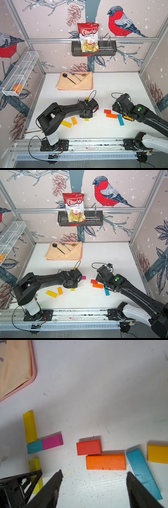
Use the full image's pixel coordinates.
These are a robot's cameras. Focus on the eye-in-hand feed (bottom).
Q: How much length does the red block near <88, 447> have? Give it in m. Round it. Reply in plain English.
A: Lengthwise, the red block near <88, 447> comes in at around 0.06 meters.
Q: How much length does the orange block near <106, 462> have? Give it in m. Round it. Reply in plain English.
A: Lengthwise, the orange block near <106, 462> comes in at around 0.09 meters.
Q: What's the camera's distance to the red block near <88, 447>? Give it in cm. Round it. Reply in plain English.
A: From the viewpoint of this photo, the red block near <88, 447> is 23 centimeters away.
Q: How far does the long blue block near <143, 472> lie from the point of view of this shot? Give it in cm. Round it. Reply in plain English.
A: The distance from the camera to the long blue block near <143, 472> is 19 centimeters.
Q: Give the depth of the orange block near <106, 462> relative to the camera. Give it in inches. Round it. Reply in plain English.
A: From the viewpoint of this photo, the orange block near <106, 462> is 8 inches away.
